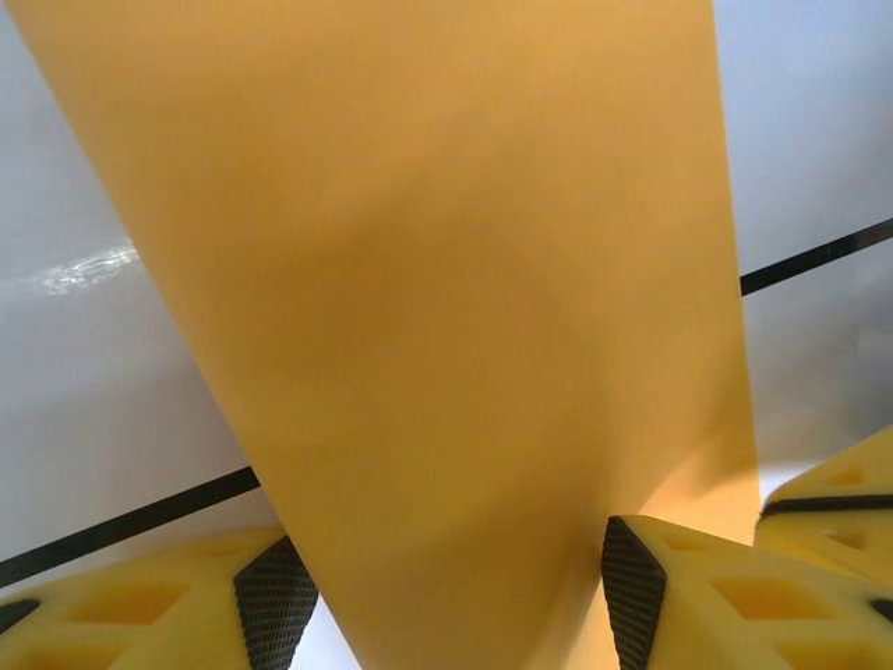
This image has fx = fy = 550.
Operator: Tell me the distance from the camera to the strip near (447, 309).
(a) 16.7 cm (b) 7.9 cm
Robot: b
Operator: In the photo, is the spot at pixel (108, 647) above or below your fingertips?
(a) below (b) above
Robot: a
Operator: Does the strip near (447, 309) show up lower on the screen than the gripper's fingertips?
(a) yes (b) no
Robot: b
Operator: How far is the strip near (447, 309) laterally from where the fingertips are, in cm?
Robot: left: 0.1 cm
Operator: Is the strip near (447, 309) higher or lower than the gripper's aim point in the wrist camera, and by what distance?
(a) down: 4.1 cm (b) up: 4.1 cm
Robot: b
